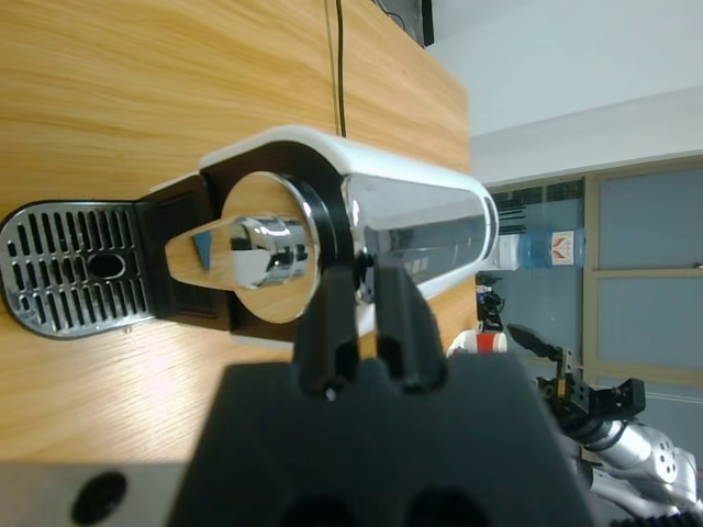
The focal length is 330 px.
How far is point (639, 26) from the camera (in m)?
1.540
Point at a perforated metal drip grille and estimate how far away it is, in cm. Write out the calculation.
Pixel: (71, 266)
Edge pixels: (60, 203), (84, 335)
Span in pixels = √((84 − 60)² + (335 − 203)²) = 134 px
Physical span ≈ 8.0 cm
Depth = focal length × physical span / span in pixels = 330 × 8.0 / 134 = 19.7 cm
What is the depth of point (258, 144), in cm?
14.4
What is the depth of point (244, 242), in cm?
12.1
